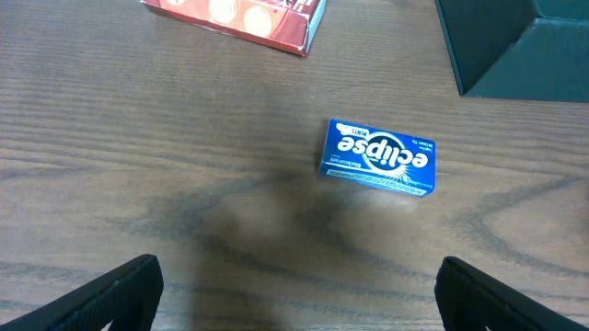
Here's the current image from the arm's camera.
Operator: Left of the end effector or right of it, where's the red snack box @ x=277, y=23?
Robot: left
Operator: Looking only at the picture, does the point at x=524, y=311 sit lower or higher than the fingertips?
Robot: lower
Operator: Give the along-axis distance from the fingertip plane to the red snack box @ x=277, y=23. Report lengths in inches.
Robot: 7.1 in
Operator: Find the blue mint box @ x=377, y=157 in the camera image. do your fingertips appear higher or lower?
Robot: lower
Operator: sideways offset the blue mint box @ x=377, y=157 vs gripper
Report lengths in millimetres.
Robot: right by 54 mm
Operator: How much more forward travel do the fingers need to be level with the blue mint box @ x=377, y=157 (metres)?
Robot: 0.110 m
